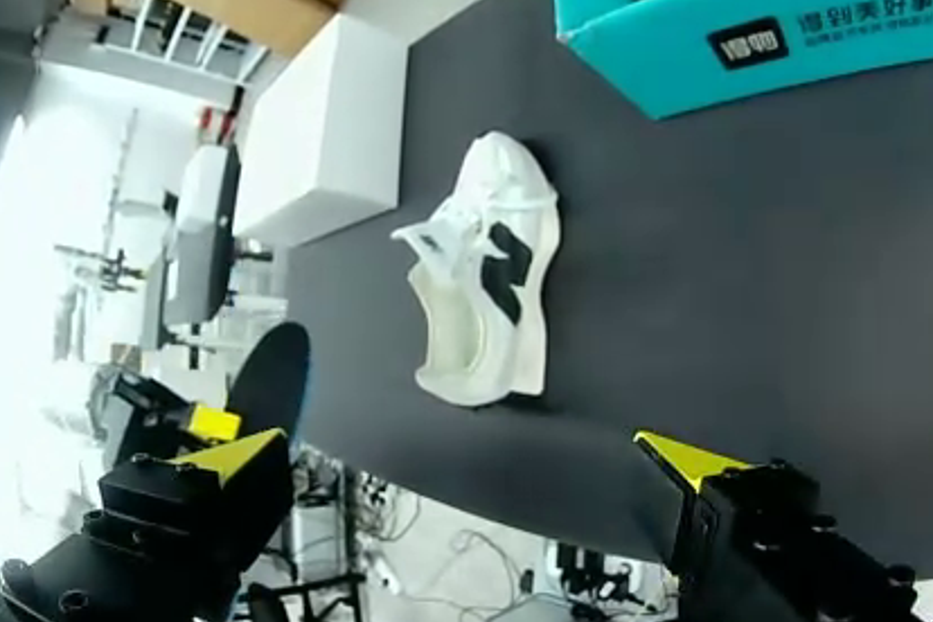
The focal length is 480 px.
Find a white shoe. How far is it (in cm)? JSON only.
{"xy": [487, 246], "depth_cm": 45.4}
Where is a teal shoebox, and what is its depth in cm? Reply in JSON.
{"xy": [767, 16], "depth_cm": 24.0}
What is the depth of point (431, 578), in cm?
157.9
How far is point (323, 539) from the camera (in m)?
1.813
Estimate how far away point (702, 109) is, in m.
0.380
